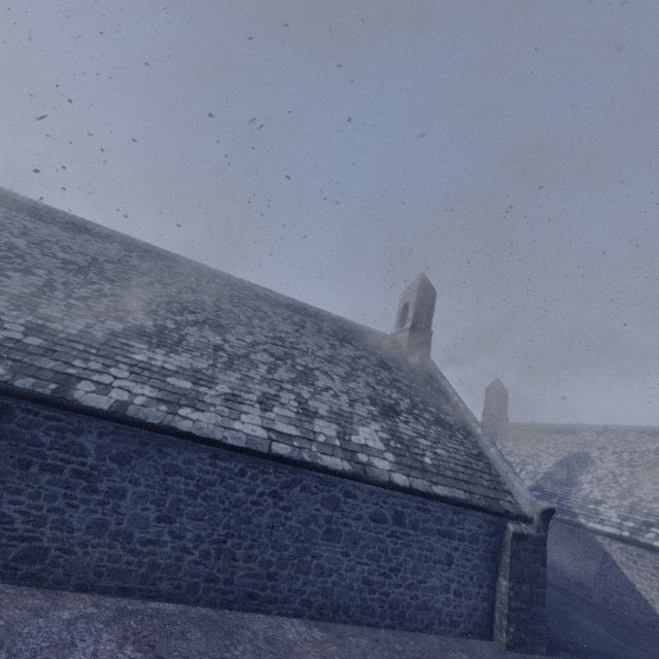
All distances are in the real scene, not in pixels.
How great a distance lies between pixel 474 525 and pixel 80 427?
363 inches

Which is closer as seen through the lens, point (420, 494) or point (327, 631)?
point (327, 631)

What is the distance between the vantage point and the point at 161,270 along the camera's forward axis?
40.1 ft

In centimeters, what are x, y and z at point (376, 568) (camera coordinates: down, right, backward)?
(534, 104, -735)

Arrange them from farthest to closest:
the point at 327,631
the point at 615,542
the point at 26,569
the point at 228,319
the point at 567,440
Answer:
the point at 567,440
the point at 615,542
the point at 228,319
the point at 327,631
the point at 26,569

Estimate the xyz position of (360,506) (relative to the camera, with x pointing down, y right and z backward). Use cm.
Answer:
(405, 72, -755)

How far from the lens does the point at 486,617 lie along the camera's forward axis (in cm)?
797

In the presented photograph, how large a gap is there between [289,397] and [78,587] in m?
5.21

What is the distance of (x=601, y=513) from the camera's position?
1540 cm

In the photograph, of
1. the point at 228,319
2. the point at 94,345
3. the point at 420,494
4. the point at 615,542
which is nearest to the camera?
the point at 94,345

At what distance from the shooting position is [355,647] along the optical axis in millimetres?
6137

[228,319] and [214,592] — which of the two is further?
[228,319]

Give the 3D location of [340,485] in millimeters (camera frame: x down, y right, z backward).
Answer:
(3553, 246, -7504)

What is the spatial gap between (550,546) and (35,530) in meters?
20.6

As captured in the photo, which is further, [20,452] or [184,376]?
[184,376]

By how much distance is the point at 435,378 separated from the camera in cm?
1418

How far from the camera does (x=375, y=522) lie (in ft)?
24.9

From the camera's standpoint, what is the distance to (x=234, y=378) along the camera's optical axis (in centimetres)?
853

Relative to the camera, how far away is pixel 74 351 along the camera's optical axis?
277 inches

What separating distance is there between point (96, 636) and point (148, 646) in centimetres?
74

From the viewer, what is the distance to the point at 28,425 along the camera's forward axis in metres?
5.86

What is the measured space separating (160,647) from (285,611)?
8.36ft

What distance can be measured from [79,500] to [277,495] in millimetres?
3556
